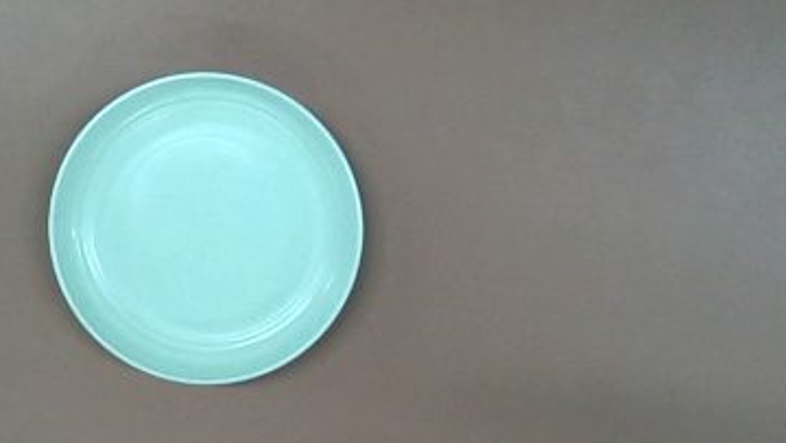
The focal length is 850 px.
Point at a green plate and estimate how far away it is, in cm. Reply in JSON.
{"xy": [206, 221], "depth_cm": 55.2}
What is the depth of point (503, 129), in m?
0.55
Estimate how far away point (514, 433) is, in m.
0.57
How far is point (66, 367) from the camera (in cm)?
57.2
